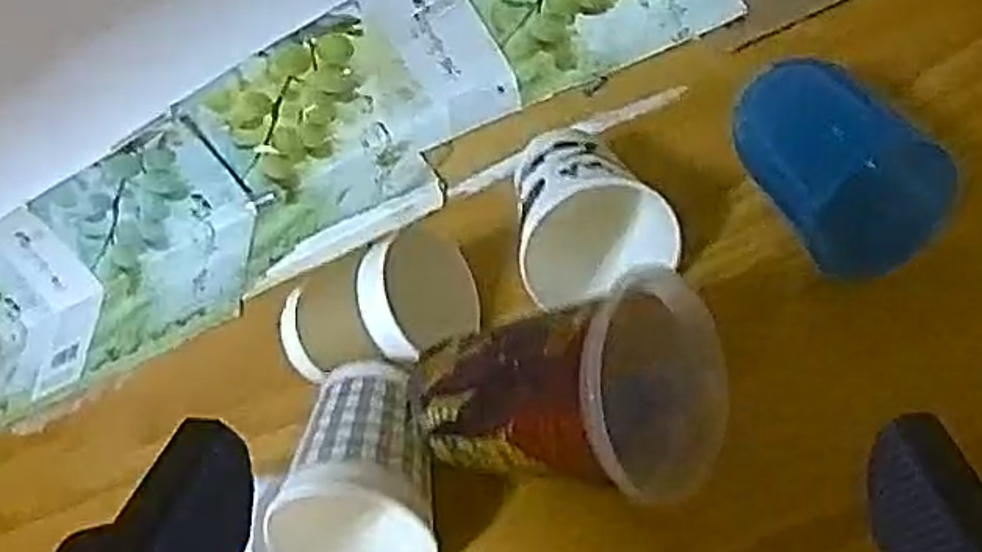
Question: Quick one: tapping the blue cup at (857, 177) to move it nearer the white cup at (596, 221). left or right side, as seen in the image?
Answer: Right

Question: If the arm is centered on the white cup at (596, 221) and needs to be centered on the blue cup at (857, 177), does it move right or left in the camera view?
Answer: Right

